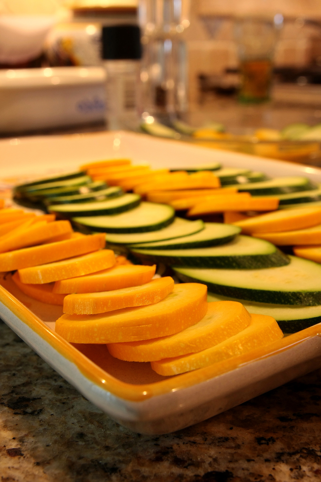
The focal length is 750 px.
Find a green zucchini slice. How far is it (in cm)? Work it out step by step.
Pixel: (220, 256)
Endpoints: (133, 254), (285, 256)
Span in pixels = √((285 - 133)² + (256 - 254)²) = 152 px
Actual span ≈ 7.8 cm
Distance = focal length · actual span / span in pixels = 750 · 7.8 / 152 = 38.5 cm
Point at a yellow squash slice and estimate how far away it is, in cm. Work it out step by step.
Pixel: (139, 319)
Endpoints: (58, 333), (207, 303)
Span in pixels = √((207 - 58)² + (333 - 303)²) = 152 px
Actual span ≈ 6.3 cm
Distance = focal length · actual span / span in pixels = 750 · 6.3 / 152 = 31.1 cm
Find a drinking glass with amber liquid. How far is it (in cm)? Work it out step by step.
Pixel: (256, 55)
Endpoints: (252, 102), (258, 17)
Span in pixels = √((258 - 252)² + (102 - 17)²) = 85 px
Actual span ≈ 13.8 cm
Distance = focal length · actual span / span in pixels = 750 · 13.8 / 85 = 121.8 cm
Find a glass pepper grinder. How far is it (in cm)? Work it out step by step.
Pixel: (122, 75)
Endpoints: (121, 25), (122, 128)
Span in pixels = √((122 - 121)² + (128 - 25)²) = 103 px
Actual span ≈ 11.3 cm
Distance = focal length · actual span / span in pixels = 750 · 11.3 / 103 = 82.3 cm
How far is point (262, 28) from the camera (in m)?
1.22
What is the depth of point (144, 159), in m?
0.70
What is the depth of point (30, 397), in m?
0.33
